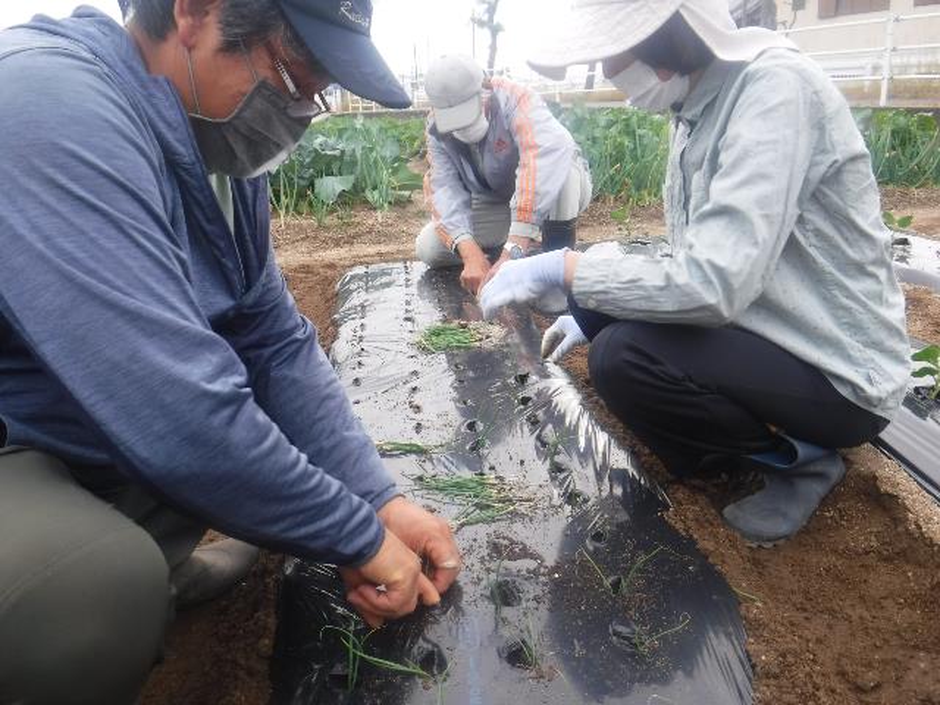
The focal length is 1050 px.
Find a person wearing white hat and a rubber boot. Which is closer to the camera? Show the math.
Person wearing white hat: pixel (495, 172), depth ≈ 325.0 cm
Rubber boot: pixel (786, 492), depth ≈ 185.4 cm
Compare the depths: 185.4 < 325.0
Closer to the camera: rubber boot
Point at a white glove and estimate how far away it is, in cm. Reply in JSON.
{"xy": [523, 281], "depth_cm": 189.0}
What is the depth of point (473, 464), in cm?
197.9
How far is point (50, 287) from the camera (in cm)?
121.6
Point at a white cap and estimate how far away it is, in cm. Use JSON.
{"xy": [454, 91], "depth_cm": 291.3}
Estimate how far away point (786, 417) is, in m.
1.795
